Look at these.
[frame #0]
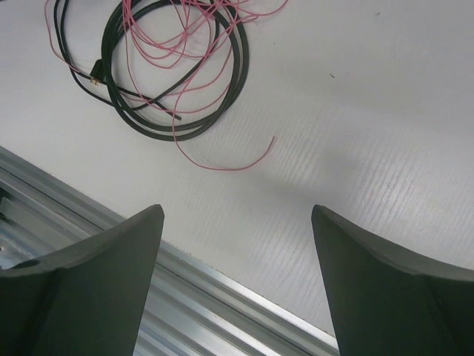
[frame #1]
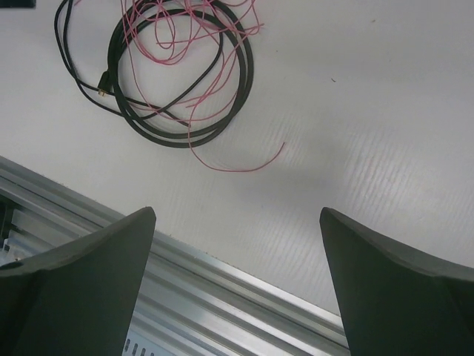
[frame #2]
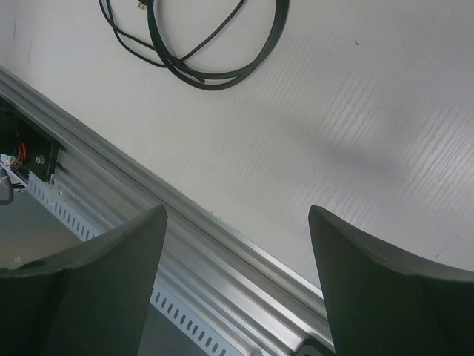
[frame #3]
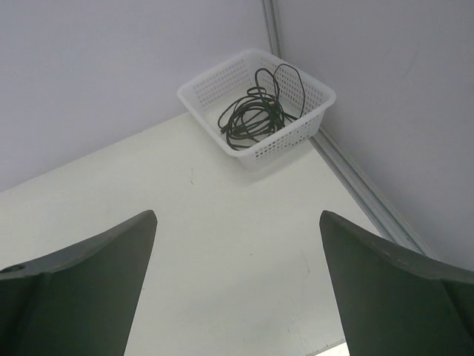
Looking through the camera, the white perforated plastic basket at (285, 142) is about 0.623 m away.
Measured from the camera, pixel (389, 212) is 0.536 m away.
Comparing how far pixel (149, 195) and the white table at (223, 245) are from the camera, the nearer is the white table at (223, 245).
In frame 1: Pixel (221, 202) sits 0.296 m from the camera.
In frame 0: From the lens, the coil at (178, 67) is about 0.281 m away.
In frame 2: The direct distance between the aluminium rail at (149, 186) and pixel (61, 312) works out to 0.298 m.
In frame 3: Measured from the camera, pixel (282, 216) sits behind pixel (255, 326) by 0.114 m.
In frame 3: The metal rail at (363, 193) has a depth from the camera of 0.565 m.
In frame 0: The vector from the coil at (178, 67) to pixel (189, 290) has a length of 0.222 m.
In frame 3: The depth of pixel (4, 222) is 0.785 m.
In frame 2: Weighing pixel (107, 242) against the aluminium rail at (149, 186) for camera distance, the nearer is pixel (107, 242).
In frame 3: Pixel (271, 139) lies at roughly 0.567 m from the camera.
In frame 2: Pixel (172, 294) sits 0.364 m from the camera.
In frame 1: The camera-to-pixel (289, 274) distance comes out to 0.286 m.
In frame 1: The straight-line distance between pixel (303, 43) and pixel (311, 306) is 0.251 m.
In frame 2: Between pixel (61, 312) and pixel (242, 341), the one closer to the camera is pixel (61, 312).
